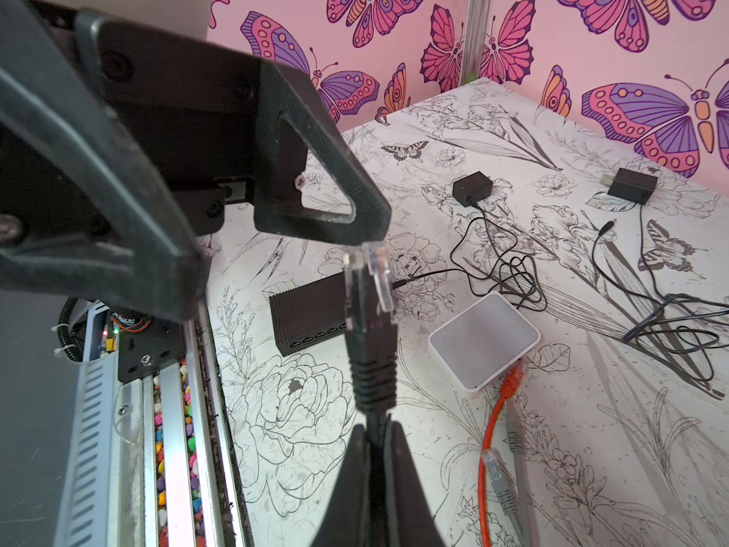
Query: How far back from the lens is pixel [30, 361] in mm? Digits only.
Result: 394
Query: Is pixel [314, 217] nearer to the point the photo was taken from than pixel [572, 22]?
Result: Yes
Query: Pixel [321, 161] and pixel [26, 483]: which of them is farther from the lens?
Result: pixel [26, 483]
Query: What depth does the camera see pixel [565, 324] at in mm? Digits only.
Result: 342
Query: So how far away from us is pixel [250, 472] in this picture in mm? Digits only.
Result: 297
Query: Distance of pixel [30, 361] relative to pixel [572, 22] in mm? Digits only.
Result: 948
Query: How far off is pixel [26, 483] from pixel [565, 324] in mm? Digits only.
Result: 570
